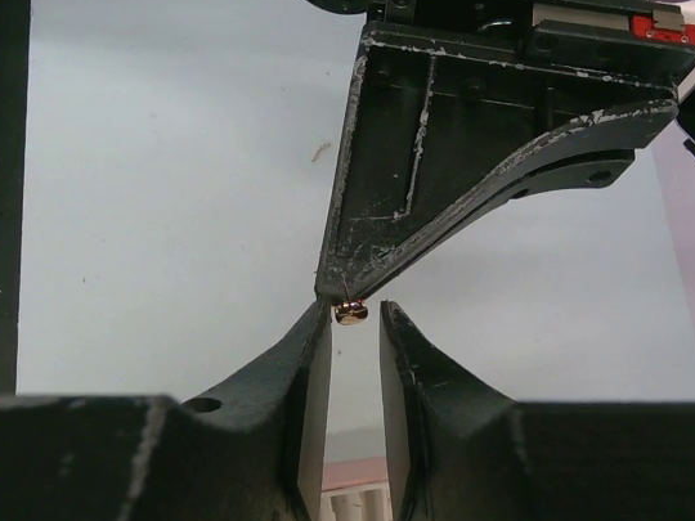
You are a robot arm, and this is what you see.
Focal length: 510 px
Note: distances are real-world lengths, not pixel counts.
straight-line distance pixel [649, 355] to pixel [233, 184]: 49.4cm
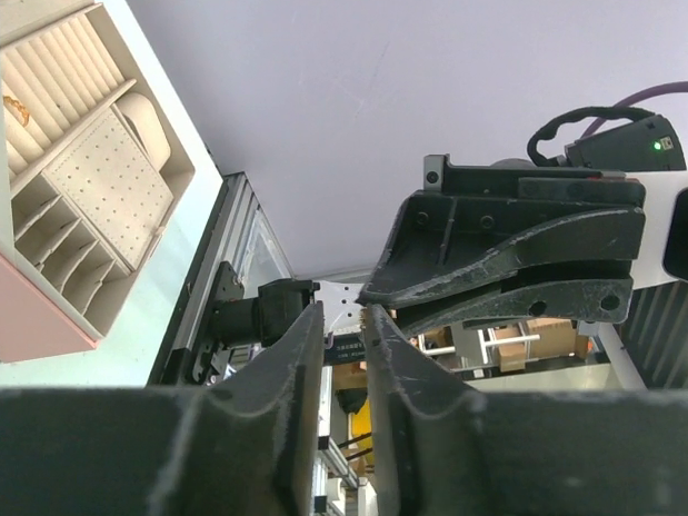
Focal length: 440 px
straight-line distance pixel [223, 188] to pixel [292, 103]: 18.6cm
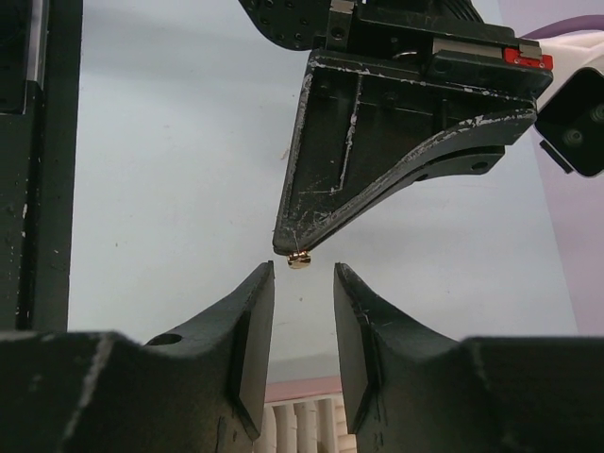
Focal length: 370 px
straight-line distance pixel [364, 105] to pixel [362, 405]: 12.9cm
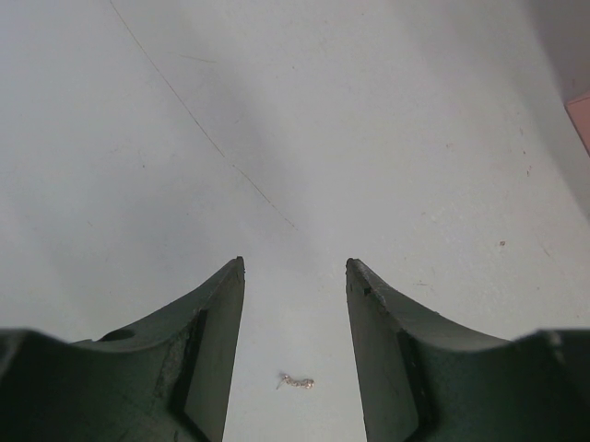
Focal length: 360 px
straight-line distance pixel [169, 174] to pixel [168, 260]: 6.3cm
